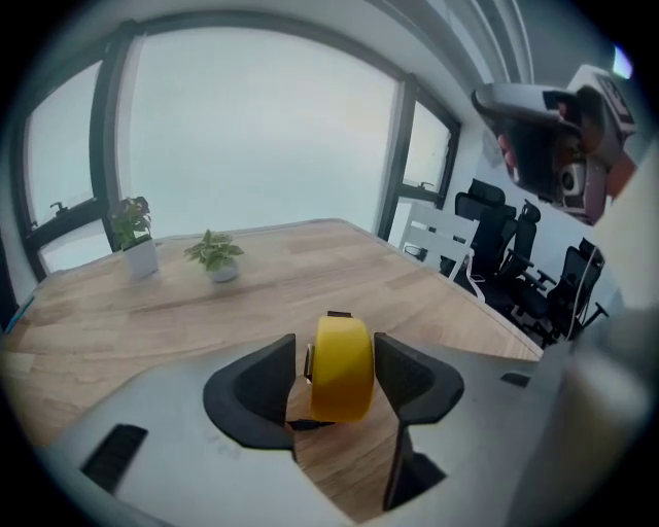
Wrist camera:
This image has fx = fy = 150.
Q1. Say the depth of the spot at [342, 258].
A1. 33.6 cm

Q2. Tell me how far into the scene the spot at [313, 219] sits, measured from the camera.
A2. 57.2 cm

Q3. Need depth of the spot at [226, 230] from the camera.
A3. 71.0 cm

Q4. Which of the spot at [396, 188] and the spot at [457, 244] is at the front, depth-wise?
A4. the spot at [457, 244]

